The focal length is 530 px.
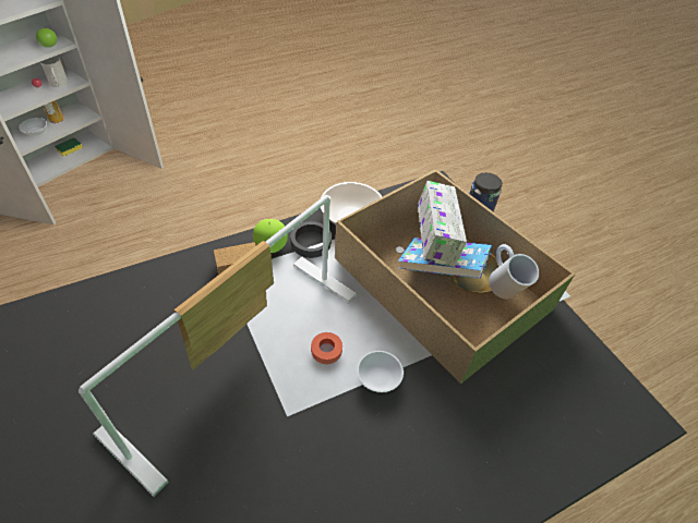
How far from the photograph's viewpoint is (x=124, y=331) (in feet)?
3.47

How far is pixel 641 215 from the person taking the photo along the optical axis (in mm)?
2585

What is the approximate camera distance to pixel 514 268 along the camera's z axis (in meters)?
1.13

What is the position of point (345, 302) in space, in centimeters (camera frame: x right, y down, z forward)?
(-0.8, 8.8, 113.4)

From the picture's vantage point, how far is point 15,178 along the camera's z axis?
84.04 inches

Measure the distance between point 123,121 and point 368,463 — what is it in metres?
2.17

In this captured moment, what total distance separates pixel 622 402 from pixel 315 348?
60.0 cm

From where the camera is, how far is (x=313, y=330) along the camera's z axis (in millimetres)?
1082

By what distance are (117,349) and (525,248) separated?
0.86 meters

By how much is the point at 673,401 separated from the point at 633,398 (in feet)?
3.71

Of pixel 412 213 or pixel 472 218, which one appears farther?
pixel 412 213

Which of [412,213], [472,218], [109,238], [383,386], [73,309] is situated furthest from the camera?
[109,238]

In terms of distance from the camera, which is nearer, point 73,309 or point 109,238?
point 73,309

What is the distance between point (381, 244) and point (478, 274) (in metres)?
0.27

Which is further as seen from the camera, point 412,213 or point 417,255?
point 412,213

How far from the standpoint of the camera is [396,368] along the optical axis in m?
1.02

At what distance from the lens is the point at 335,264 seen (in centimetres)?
120.3

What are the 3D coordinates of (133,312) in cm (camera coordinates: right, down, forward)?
(-44.4, 10.5, 108.8)

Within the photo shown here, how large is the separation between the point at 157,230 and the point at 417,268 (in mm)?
1575

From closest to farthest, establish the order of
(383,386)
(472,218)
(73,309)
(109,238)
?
1. (383,386)
2. (73,309)
3. (472,218)
4. (109,238)

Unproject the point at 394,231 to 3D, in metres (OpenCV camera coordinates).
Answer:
(0.110, -0.073, 1.278)

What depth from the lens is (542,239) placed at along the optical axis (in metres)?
2.44

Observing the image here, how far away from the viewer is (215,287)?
2.697ft
